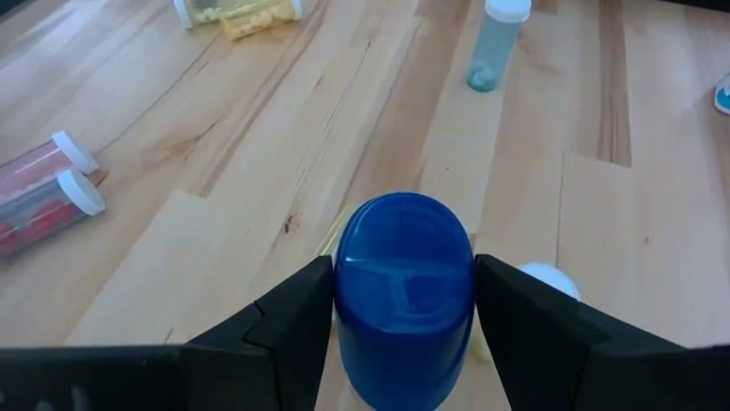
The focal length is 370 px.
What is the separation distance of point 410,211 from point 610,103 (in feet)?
0.795

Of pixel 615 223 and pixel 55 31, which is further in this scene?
pixel 55 31

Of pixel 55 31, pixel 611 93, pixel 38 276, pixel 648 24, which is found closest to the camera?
pixel 38 276

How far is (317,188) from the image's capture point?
22.1 cm

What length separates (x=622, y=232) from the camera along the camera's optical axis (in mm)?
211

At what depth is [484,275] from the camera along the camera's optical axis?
96 mm

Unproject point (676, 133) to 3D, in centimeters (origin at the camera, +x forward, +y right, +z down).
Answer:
(25.1, 21.2, -5.2)

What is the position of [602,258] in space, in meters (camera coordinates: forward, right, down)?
(0.202, 0.129, 0.027)

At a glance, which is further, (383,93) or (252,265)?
(383,93)

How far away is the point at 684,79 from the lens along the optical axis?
28.0 cm

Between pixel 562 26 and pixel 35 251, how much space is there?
1.326 feet

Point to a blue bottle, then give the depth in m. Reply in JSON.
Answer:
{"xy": [402, 290], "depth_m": 0.093}

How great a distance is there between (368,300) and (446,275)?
21mm

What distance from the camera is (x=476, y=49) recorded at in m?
0.251

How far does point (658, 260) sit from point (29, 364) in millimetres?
255

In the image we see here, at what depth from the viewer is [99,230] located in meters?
0.204

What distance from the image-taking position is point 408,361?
94 mm

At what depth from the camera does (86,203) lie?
0.654 ft
